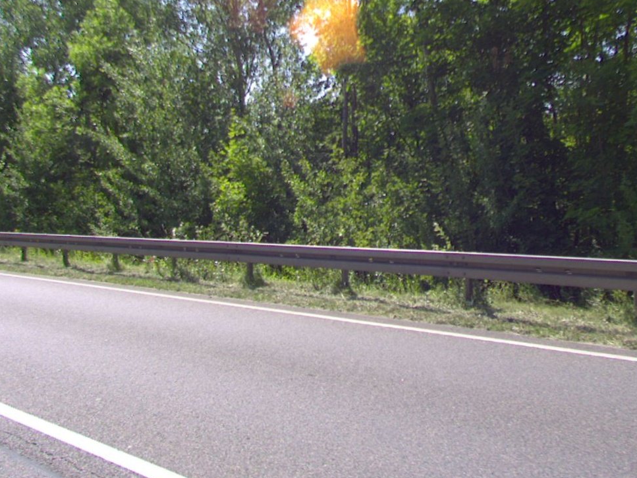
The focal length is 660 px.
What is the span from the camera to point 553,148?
12.0m

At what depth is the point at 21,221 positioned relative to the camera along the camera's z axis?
68.2 feet

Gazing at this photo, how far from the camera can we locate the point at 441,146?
1345 centimetres

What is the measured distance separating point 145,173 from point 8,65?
11.9m

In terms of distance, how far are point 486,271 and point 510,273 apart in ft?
0.92

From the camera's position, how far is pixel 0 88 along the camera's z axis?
2618 centimetres

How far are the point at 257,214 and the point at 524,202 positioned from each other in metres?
7.83

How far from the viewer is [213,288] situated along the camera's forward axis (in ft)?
35.7

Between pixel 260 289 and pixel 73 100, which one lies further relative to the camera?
pixel 73 100

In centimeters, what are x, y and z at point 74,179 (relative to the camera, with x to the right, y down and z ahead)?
(-779, -184, 2099)

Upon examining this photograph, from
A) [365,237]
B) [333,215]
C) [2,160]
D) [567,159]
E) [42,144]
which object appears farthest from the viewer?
[2,160]

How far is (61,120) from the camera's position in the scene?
21390 mm

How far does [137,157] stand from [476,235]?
10.6 metres

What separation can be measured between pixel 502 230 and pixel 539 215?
705mm

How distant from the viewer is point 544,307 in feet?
30.1

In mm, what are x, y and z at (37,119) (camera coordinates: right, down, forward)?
(-9529, -3933, 22172)

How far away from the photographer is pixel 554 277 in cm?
714

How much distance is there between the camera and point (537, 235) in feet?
37.3

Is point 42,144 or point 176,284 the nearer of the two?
point 176,284

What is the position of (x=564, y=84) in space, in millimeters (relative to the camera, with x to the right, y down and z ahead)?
(3965, -2405, 10376)

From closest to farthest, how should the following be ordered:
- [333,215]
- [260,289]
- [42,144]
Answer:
[260,289] < [333,215] < [42,144]

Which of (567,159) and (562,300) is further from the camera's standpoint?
(567,159)

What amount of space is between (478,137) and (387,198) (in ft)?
11.0
